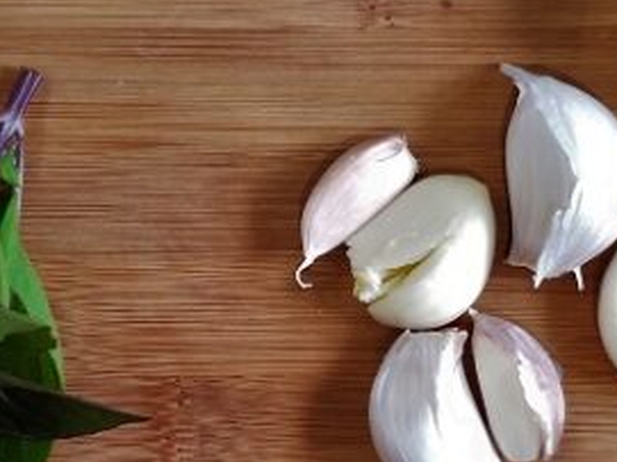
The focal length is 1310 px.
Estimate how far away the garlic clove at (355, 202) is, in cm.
24.7
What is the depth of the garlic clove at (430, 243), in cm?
24.4
